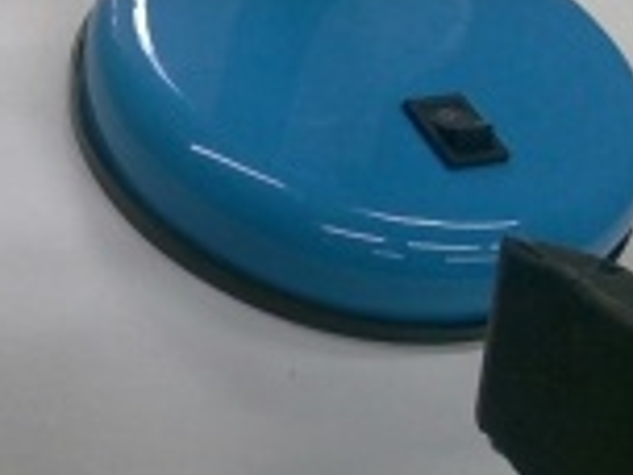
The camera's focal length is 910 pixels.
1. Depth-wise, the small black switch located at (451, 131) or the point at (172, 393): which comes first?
point at (172, 393)
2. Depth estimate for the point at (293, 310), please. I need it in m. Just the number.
0.191
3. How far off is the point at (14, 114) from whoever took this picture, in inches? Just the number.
8.3
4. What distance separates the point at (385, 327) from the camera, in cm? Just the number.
19.4
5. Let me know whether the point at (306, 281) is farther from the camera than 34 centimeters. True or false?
false
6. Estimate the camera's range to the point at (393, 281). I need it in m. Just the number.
0.188
